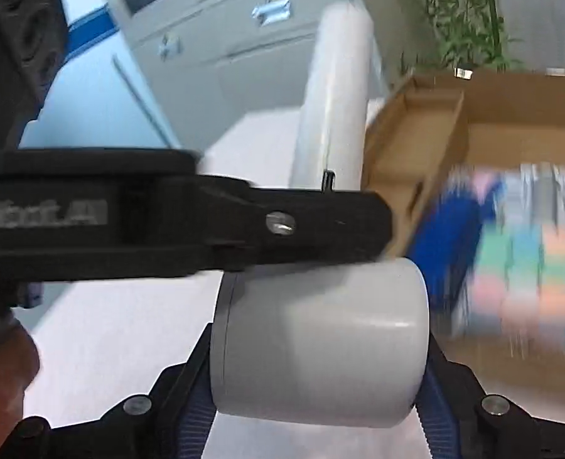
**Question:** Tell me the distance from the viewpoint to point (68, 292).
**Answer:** 54.9 centimeters.

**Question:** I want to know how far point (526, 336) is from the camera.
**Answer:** 17.1 centimeters.

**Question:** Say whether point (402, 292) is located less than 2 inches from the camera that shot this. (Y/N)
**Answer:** N.

